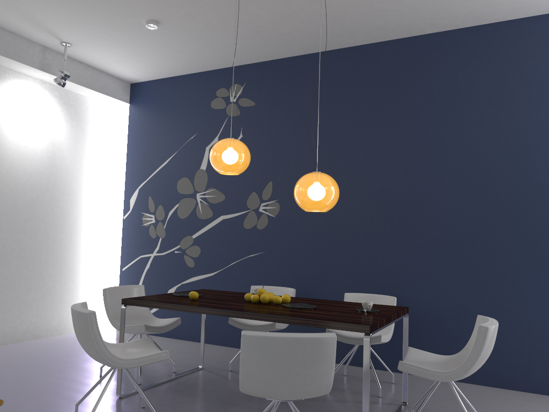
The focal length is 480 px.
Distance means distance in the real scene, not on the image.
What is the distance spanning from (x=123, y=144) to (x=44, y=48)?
1.84 metres

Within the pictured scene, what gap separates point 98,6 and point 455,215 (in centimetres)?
404

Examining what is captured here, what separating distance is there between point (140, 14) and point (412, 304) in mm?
3989

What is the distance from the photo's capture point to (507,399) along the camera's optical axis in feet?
13.3

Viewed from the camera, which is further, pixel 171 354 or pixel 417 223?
pixel 171 354

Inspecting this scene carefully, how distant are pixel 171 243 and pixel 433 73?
12.5 ft

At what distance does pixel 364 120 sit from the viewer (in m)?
5.21

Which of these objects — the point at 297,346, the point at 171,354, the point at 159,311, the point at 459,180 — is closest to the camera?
the point at 297,346

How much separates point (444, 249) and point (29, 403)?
3.86m

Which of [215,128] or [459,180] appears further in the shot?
[215,128]

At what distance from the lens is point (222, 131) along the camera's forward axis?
606 cm

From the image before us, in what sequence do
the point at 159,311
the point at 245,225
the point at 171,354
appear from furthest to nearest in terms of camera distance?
the point at 159,311, the point at 245,225, the point at 171,354

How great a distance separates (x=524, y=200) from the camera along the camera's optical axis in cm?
442

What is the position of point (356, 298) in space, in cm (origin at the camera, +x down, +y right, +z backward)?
(91, 81, -467)

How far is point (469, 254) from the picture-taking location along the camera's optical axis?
4600mm

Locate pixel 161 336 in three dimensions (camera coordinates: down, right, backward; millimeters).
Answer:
(1702, -1478, -6225)

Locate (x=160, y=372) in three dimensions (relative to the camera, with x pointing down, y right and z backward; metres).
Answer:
(1.60, -1.10, -4.57)

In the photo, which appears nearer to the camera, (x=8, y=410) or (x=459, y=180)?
(x=8, y=410)

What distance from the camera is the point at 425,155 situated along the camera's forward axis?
16.0ft

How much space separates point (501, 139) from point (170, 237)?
161 inches

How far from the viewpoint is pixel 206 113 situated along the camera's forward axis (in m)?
6.20

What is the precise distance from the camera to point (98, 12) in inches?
186

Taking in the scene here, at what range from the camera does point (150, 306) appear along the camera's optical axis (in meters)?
3.69
